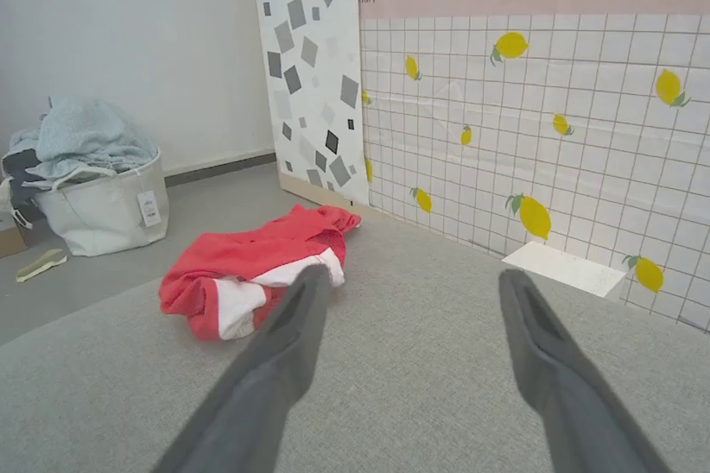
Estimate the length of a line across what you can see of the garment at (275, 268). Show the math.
Real size ≈ 16.3 cm
Edges: (159, 305), (345, 247)
Apparent size = √((345 - 159)² + (305 - 247)²) = 195 px
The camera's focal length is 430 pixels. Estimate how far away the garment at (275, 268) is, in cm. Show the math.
Distance = focal length × real size / apparent size = 430 × 16.3 / 195 = 35.9 cm
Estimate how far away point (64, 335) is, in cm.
37.6
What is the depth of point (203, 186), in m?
1.917
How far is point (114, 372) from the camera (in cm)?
32.3
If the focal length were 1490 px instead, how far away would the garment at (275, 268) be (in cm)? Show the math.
Distance = focal length × real size / apparent size = 1490 × 16.3 / 195 = 124.5 cm
